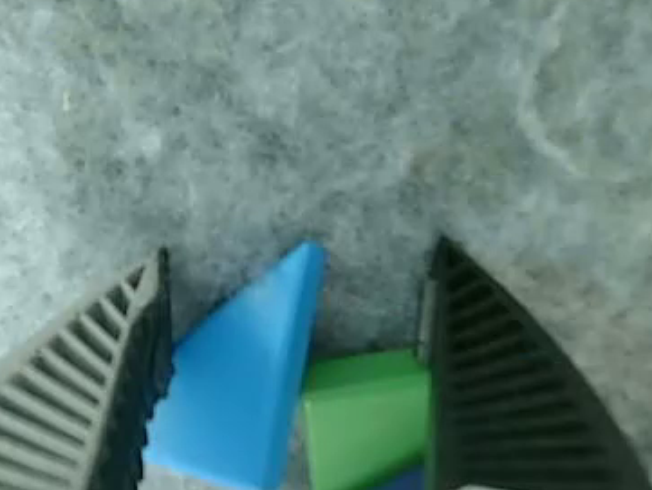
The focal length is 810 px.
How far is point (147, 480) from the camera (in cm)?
12.7
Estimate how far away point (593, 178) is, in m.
0.112
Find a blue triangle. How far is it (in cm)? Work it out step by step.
Location: (219, 429)
Opposite edges: (178, 346), (302, 371)
Apparent size = sqrt((302 - 178)^2 + (371 - 346)^2) = 126 px
Actual size: about 1.8 cm
Depth = focal length * actual size / apparent size = 810 * 1.8 / 126 = 11.6 cm
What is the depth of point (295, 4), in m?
0.105
